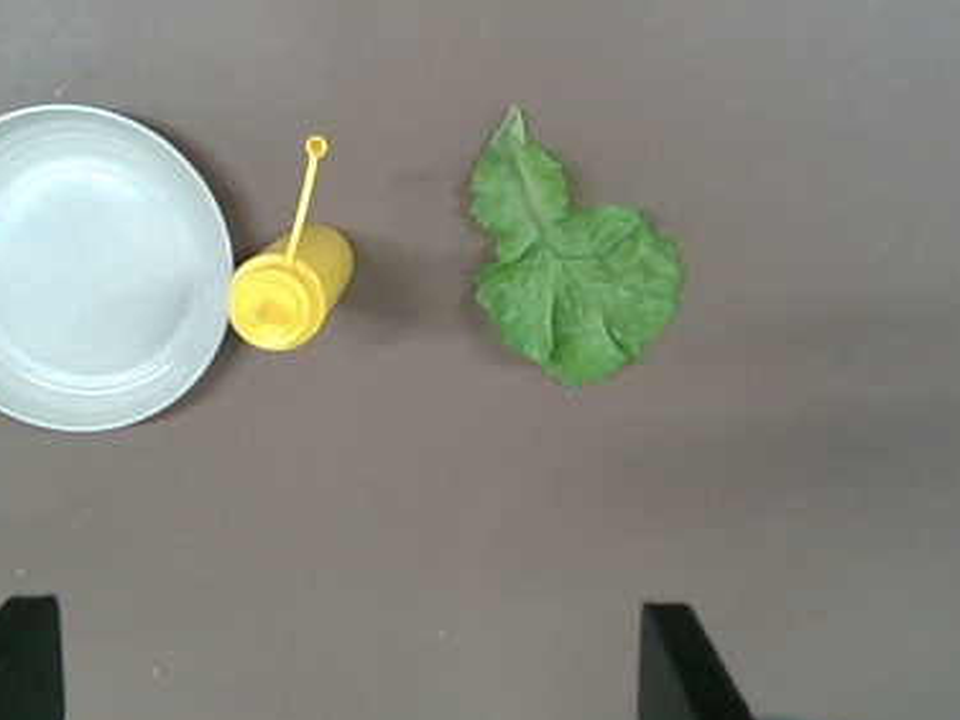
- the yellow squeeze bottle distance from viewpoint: 0.458 metres
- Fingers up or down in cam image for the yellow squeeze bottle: up
